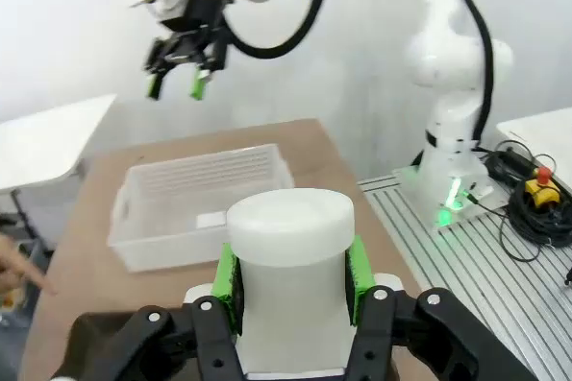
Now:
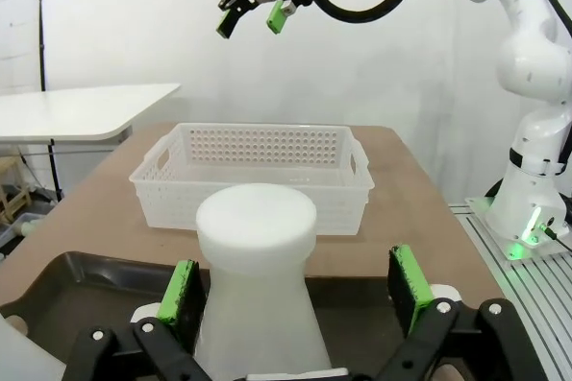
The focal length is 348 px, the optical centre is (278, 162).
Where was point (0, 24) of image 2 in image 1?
out of view
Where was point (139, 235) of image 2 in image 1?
[128, 281]
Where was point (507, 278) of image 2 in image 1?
[435, 245]
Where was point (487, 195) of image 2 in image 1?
[413, 164]
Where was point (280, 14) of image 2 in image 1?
[200, 83]
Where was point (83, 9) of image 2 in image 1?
[8, 37]
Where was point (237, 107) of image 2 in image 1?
[174, 103]
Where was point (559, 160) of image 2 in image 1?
[473, 138]
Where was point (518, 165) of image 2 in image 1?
[434, 145]
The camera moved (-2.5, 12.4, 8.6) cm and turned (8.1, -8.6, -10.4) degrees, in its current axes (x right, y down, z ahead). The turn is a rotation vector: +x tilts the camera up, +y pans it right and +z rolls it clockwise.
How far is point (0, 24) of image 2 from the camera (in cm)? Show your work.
In image 1: out of view, so can't triangulate
Estimated depth: about 138.5 cm
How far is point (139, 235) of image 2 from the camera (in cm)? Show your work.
In image 1: (128, 281)
Lens distortion: too large to triangulate
Estimated depth: about 40.5 cm
